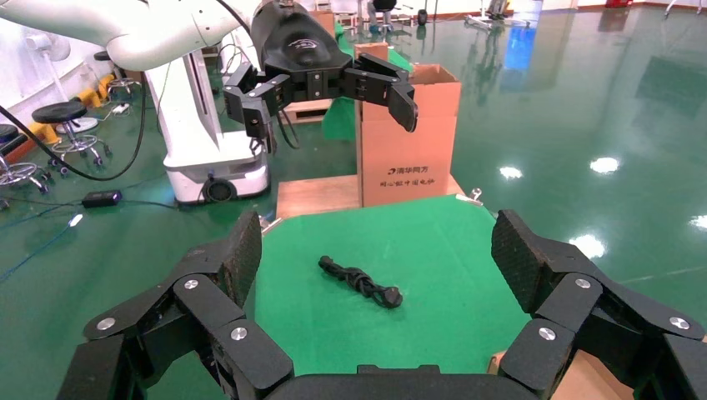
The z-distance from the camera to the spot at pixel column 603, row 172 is 1136 millimeters.
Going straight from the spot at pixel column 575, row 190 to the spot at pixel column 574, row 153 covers 261 millimeters.
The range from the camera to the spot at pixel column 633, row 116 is 1518 millimeters.
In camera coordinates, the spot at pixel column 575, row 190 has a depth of 1056 millimeters.
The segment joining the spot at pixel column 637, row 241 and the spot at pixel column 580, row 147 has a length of 530 millimeters.
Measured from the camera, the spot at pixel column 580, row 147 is 1288 millimeters away.
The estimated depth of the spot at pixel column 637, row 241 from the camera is 865 millimeters.
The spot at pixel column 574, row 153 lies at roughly 1249 millimeters from the camera.
